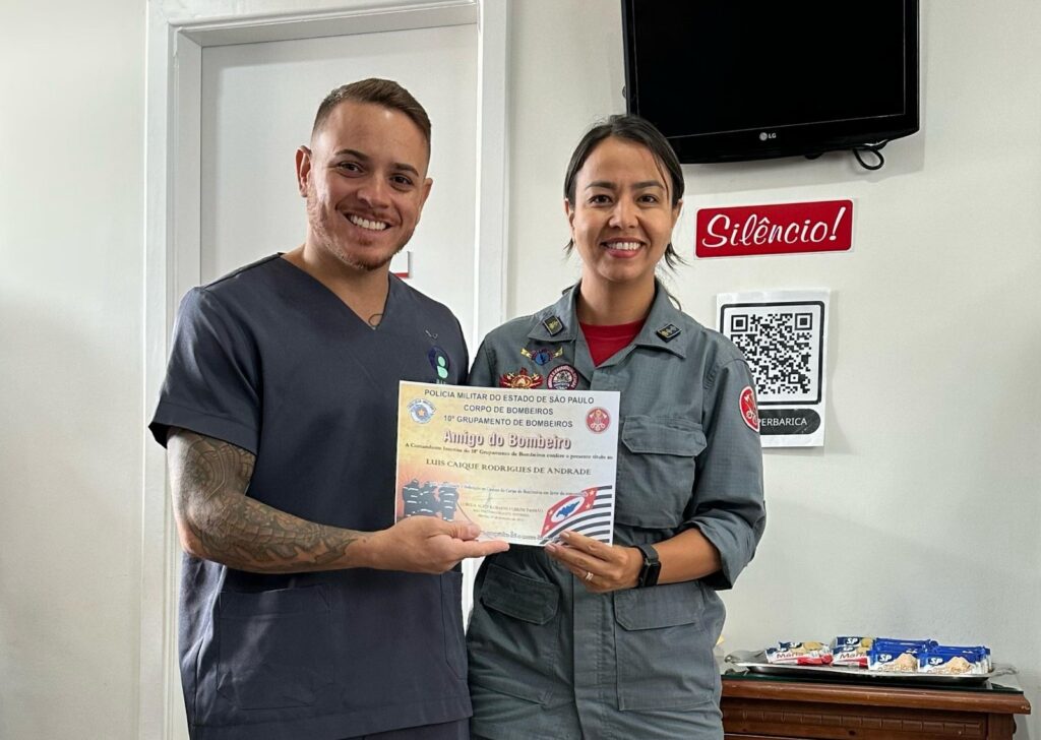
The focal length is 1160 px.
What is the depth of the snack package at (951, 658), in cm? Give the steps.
Endpoints: (921, 659), (991, 661)
Physical size: about 14.1 cm
Apparent size = sqrt((991 - 921)^2 + (661 - 659)^2) = 70 px
Distance = focal length * physical size / apparent size = 1160 * 14.1 / 70 = 233.7 cm
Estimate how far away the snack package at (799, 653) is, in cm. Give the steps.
Endpoints: (765, 653), (832, 653)
Physical size: about 13.9 cm
Apparent size = 832 - 765 = 67 px
Distance = focal length * physical size / apparent size = 1160 * 13.9 / 67 = 240.7 cm
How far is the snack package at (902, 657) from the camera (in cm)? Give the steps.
Endpoints: (872, 643), (937, 645)
Physical size: about 13.1 cm
Apparent size = sqrt((937 - 872)^2 + (645 - 643)^2) = 65 px
Distance = focal length * physical size / apparent size = 1160 * 13.1 / 65 = 233.8 cm
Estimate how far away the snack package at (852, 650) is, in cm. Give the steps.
Endpoints: (830, 648), (871, 648)
Physical size: about 8.4 cm
Apparent size = 871 - 830 = 41 px
Distance = focal length * physical size / apparent size = 1160 * 8.4 / 41 = 237.7 cm
